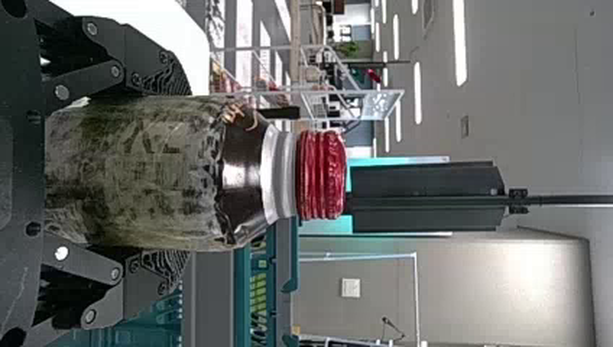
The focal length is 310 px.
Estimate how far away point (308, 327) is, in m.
2.249
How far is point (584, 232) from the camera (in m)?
2.082
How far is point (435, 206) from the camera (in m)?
1.445
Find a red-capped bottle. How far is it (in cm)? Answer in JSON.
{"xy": [148, 169], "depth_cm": 11.6}
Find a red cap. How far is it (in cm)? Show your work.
Pixel: (323, 175)
Opposite edges: (320, 130), (320, 219)
Span in pixels = 219 - 130 = 89 px
True span ≈ 4.0 cm
Depth = focal length × true span / span in pixels = 310 × 4.0 / 89 = 13.9 cm
